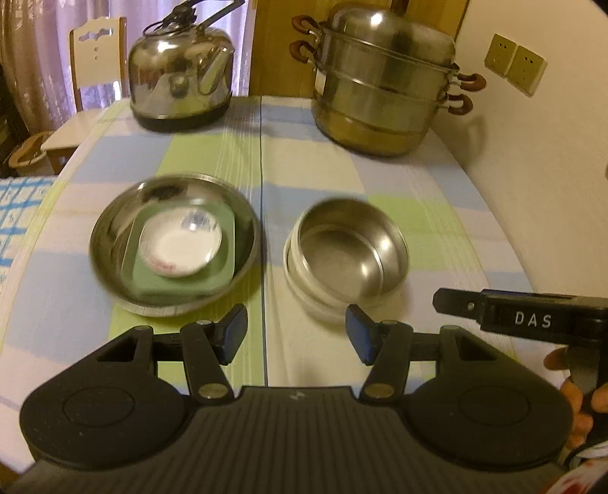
| viewer distance to the chair located at x=95, y=57 | 97.2 centimetres. |
| the white bowl located at x=300, y=285 observed depth | 24.9 centimetres. |
| depth reading for the tiered steel steamer pot located at x=384, y=87 | 40.6 centimetres. |
| excess range of the steel kettle located at x=181, y=72 relative to the wide steel plate located at x=114, y=243 | 10.9 centimetres. |
| depth to the small white saucer located at x=179, y=251 | 32.9 centimetres. |
| the spot at pixel x=442, y=459 distance to camera | 3.6 centimetres. |
| closer one (the green square dish located at x=224, y=266, the checked tablecloth located at x=418, y=213) | The green square dish. |
| distance from camera to the spot at pixel x=113, y=91 | 120.9 centimetres. |
